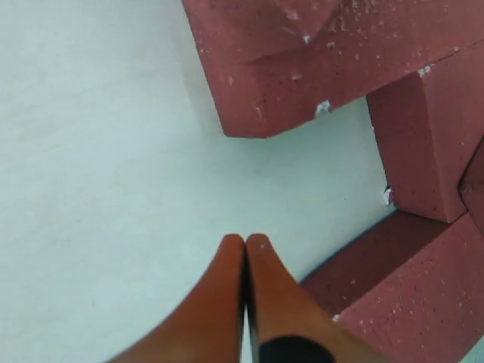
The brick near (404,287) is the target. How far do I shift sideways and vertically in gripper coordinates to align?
Right by 4.2 inches and down by 3.7 inches.

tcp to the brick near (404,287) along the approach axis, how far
About 4.1 inches.

